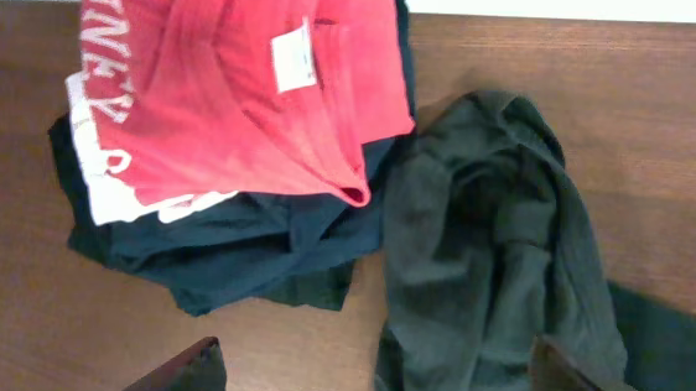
Input: I need to know whether the fabric seen at (278, 244) is less than 0.5 m from the hand's fingertips. (yes/no)
Output: yes
Input: Suppose you drive the end effector forward by 0.08 m. Would you still come up short of the cloth seen at (495, 280)? (yes/no)
Output: yes
Input: Give the horizontal offset in the image from the fingertips to the cloth seen at (495, 280). Answer in a sentence.
Output: The off-center distance of the cloth seen at (495, 280) from the gripper centerline is 0.091 m to the right.
